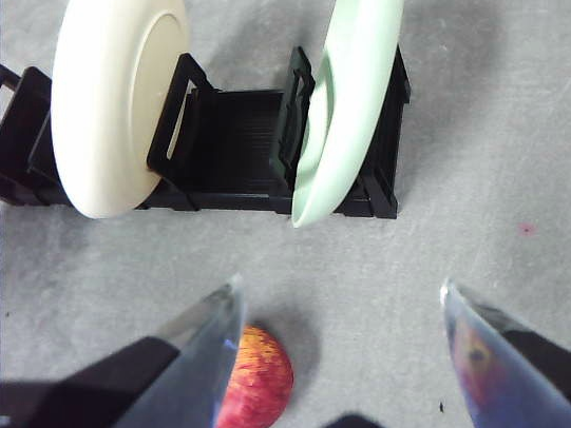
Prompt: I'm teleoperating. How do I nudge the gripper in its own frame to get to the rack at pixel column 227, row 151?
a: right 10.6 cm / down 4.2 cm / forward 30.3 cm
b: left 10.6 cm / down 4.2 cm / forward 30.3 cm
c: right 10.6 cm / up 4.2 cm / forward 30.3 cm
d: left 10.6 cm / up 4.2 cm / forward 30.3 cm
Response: b

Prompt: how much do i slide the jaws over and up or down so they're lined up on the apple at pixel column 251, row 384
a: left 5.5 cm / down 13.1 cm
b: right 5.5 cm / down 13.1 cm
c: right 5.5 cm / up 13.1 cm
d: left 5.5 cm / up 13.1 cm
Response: a

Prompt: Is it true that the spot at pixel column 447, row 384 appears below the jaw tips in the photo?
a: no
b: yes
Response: b

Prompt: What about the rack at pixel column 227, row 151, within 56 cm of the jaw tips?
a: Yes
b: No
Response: a

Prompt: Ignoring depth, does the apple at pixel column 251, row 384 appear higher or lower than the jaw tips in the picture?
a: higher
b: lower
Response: b

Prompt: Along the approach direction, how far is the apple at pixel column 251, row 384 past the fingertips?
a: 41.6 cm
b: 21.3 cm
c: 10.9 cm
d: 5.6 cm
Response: c

